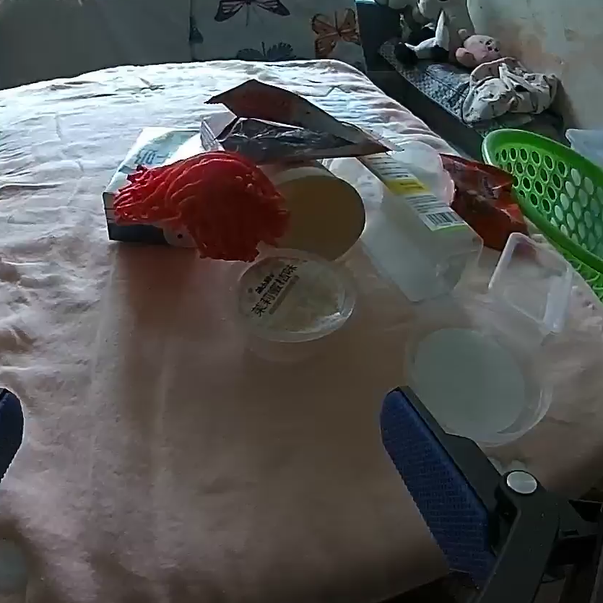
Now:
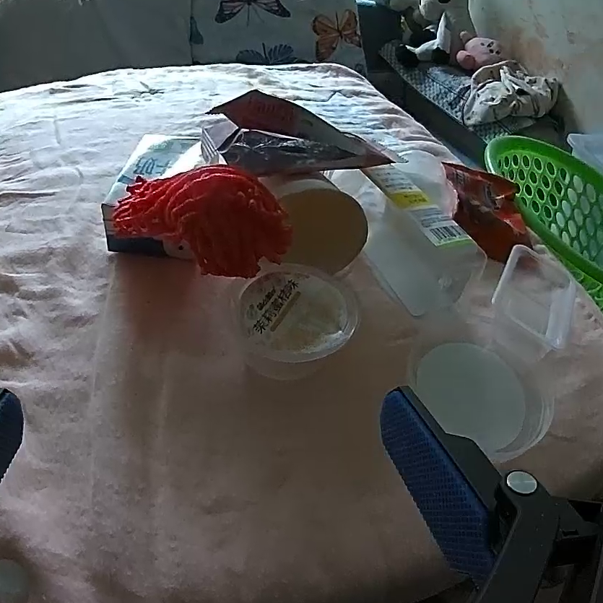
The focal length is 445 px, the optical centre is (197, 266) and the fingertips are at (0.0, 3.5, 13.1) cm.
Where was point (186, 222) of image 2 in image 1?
[185, 207]
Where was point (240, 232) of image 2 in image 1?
[238, 216]
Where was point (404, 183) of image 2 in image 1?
[401, 171]
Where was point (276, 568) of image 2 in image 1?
[277, 548]
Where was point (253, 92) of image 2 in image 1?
[250, 82]
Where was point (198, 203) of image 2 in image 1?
[196, 187]
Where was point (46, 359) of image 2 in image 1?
[47, 345]
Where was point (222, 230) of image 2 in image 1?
[220, 214]
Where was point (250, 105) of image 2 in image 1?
[248, 95]
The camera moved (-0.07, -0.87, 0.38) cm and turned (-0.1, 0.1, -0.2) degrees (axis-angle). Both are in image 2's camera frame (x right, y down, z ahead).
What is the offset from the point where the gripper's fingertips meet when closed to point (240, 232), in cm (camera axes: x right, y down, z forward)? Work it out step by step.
In image 1: (238, 216)
Lens distortion: small
Without the rotation = (238, 216) rotated by (0.1, -0.1, 0.2) degrees = (237, 215)
Shift in y = 215 - 232 = -17 px
Pixels from centre = 215 - 266 = -51 px
Depth = (focal length * move down - pixels from centre * move ahead) / shift = (445 * (-0.87) - (-51) * 0.38) / (-17) = (-387.15 - (-19.38)) / (-17) = -367.77 / (-17) = 21.6 cm
Right of the camera = (x - centre x) * depth / focal length = (240 - 197) * 21.6 / 445 = 2.1 cm
Down from the camera = (y - centre y) * depth / focal length = (232 - 266) * 21.6 / 445 = -1.7 cm
Offset = (right, down, depth) - fingertips = (2.1, -1.7, 21.6) - (0.0, 3.5, 13.1) = (2.1, -5.2, 8.5) cm
Between the fingers? no
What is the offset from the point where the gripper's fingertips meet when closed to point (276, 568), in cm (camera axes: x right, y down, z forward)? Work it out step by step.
In image 1: (277, 548)
Lens distortion: too large to triangulate
Estimated depth ≈ 15.2 cm
Right of the camera ≈ 3.3 cm
Down from the camera ≈ 12.6 cm
Offset = (right, down, depth) - fingertips = (3.3, 12.6, 15.2) - (0.0, 3.5, 13.1) = (3.3, 9.1, 2.1) cm
Between the fingers? no
